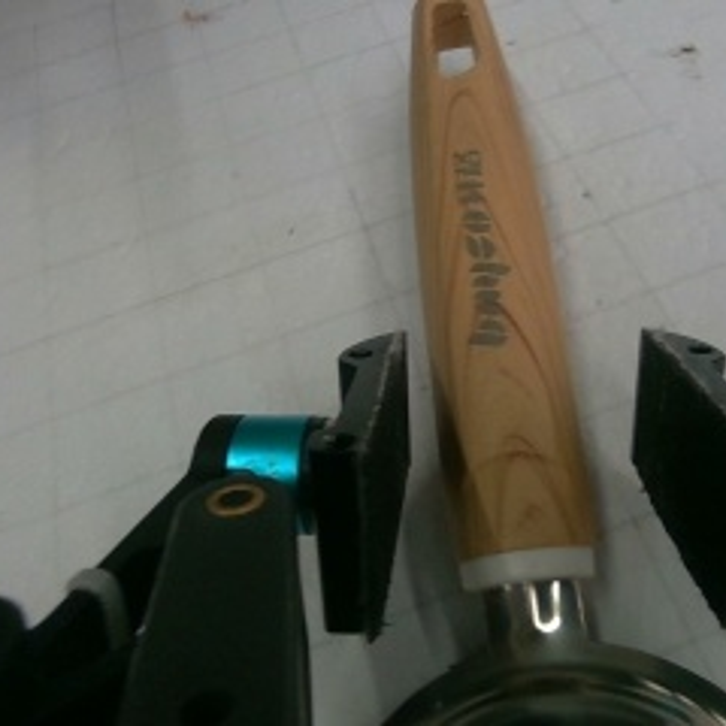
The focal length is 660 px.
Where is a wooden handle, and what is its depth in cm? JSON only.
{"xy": [494, 325], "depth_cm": 10.4}
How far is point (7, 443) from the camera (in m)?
0.128
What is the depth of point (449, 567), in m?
0.107
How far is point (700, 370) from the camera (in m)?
0.081
